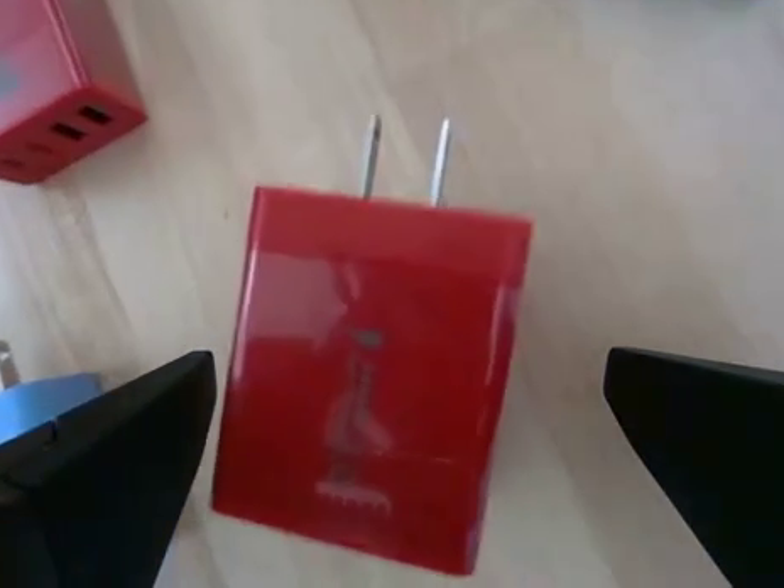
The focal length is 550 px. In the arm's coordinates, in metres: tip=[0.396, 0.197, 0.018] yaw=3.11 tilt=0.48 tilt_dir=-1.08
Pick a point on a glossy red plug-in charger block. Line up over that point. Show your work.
Glossy red plug-in charger block: pixel (377, 377)
Going straight down, the gripper lands at: (419, 375)
Gap right in the image ≈ -0.003 m
Gap up in the image ≈ 0.003 m
Image right, in the arm's axes = (cos(yaw), sin(yaw)) = (cos(3.11), sin(3.11)) = (-1.000, 0.032)
Image up, in the arm's axes = (-sin(yaw), cos(yaw)) = (-0.032, -1.000)
Move = gap right × image right + gap up × image up = -0.003 × (-1.000, 0.032) + 0.003 × (-0.032, -1.000) = (0.003, -0.003) m
Goal = tip + move = (0.396, 0.197) + (0.003, -0.003) = (0.399, 0.194) m
Length of the move = √(0.003² + (-0.003)²) = 0.004 m
Lined up before moving (within 0.02 m)? 0.004 < 0.02, so yes
